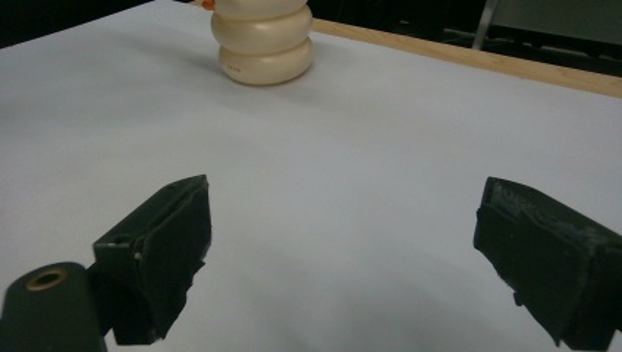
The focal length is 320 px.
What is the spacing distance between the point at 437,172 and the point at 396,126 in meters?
0.060

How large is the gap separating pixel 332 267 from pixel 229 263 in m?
0.059

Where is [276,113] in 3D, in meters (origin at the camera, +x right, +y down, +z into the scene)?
(-0.031, -0.057, 0.295)

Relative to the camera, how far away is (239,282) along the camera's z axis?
176 mm

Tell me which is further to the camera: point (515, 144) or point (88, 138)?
point (88, 138)

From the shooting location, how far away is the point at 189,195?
0.079 meters

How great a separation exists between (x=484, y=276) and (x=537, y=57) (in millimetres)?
1965

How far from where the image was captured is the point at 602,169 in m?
0.225

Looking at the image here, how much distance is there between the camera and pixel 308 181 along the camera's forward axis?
0.230m

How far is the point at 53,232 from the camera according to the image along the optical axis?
20.5cm

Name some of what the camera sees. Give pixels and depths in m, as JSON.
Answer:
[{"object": "cup", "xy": [263, 44], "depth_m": 0.295}]

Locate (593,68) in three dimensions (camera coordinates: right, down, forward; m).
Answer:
(1.392, -0.529, 1.559)

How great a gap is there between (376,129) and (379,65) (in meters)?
0.123

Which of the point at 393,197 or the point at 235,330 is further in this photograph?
the point at 393,197

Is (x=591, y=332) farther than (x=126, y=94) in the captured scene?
No

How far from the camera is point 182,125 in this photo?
0.288m

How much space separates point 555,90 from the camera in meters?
0.305

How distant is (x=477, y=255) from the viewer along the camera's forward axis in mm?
181
